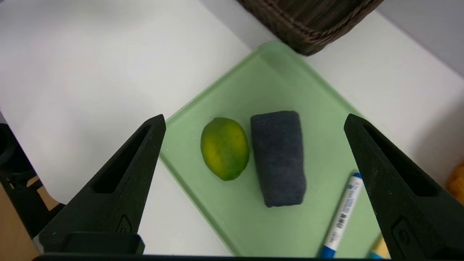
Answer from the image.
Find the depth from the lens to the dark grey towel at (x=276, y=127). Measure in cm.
About 30.8 cm.

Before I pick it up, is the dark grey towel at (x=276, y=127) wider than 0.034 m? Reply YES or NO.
YES.

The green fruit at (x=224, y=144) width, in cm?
About 5.9 cm.

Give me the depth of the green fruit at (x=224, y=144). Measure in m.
About 0.289 m.

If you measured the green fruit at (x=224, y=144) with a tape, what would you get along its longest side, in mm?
About 82 mm.

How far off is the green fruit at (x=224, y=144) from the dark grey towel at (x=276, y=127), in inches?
About 2.9 in.

